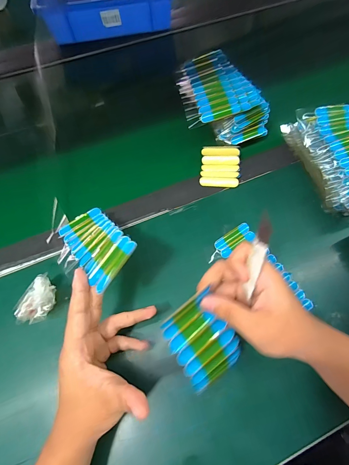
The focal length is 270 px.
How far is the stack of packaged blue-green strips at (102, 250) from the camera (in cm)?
32.5
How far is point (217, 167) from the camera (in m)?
0.435
